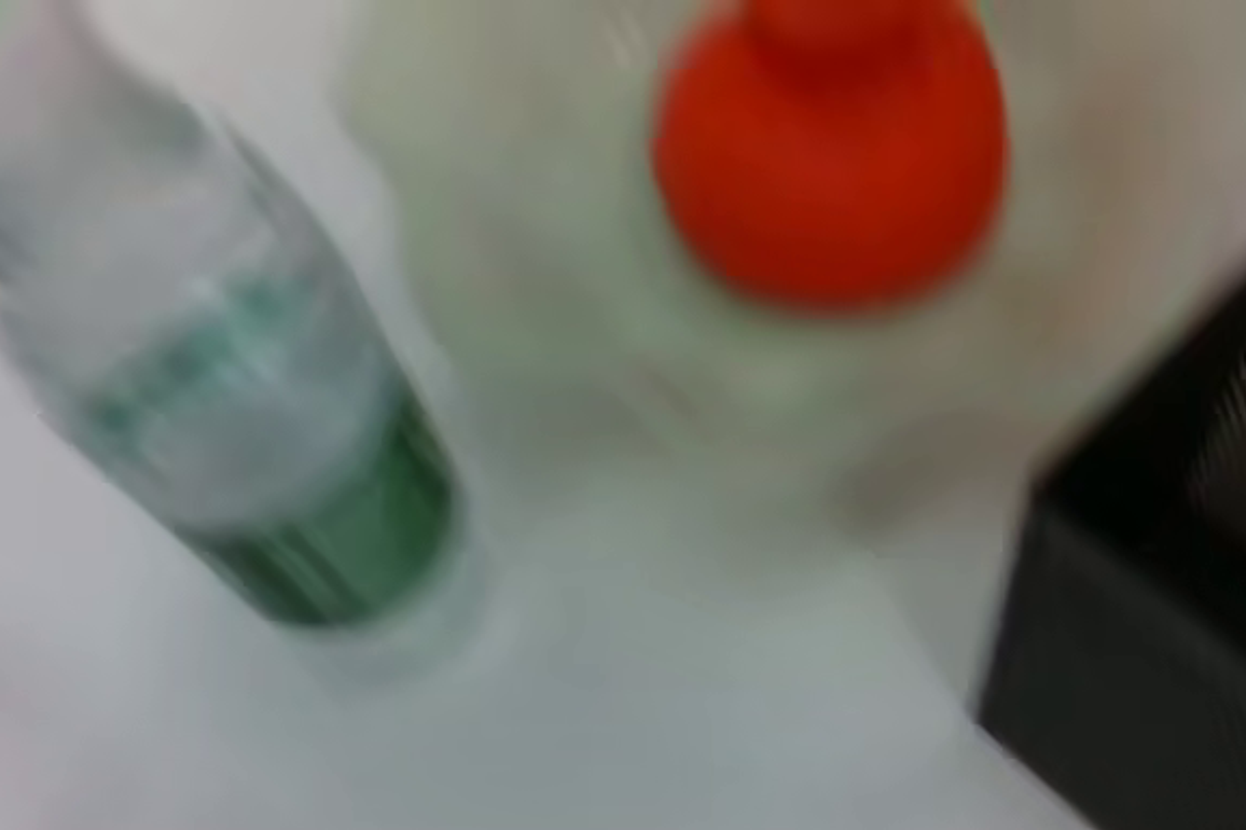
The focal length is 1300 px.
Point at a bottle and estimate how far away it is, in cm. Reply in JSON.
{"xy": [223, 412], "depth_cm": 22.1}
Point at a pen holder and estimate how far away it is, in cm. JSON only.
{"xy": [1171, 626], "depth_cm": 19.0}
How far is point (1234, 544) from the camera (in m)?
0.29
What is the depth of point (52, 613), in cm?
34.0
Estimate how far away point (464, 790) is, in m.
0.30
